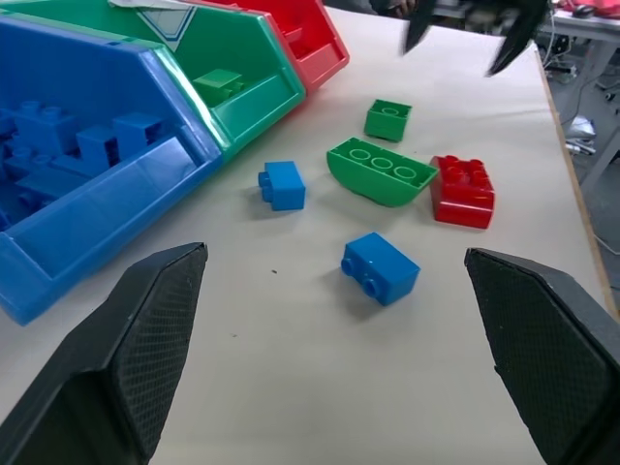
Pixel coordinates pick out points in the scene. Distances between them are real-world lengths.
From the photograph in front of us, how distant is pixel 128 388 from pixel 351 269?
0.133 meters

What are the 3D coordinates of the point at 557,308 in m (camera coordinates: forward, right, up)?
(0.068, 0.045, -0.013)

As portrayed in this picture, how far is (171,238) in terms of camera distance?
0.200m

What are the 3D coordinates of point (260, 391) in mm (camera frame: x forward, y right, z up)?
(138, -18, -58)

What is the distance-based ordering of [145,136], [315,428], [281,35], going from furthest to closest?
[281,35] > [145,136] > [315,428]

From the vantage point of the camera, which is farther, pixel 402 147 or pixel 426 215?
pixel 402 147

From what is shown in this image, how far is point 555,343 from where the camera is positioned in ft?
0.222

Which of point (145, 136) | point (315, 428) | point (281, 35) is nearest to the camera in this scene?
point (315, 428)

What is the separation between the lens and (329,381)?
0.472 feet

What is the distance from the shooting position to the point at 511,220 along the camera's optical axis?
23.6cm

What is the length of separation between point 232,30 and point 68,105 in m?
0.135

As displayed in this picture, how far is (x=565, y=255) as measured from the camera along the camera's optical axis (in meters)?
0.212

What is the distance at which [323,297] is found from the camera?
0.580 ft

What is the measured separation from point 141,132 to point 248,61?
148 mm

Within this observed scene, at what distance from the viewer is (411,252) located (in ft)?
0.675

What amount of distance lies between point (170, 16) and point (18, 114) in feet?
0.479

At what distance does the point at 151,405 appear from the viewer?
0.068 metres

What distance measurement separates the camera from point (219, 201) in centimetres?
22.9

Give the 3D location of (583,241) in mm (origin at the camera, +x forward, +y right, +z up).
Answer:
(224, 164, -5)

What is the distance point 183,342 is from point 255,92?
20.9cm

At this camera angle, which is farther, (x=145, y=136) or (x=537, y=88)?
(x=537, y=88)

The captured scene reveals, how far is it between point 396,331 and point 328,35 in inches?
12.57

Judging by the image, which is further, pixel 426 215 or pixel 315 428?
pixel 426 215
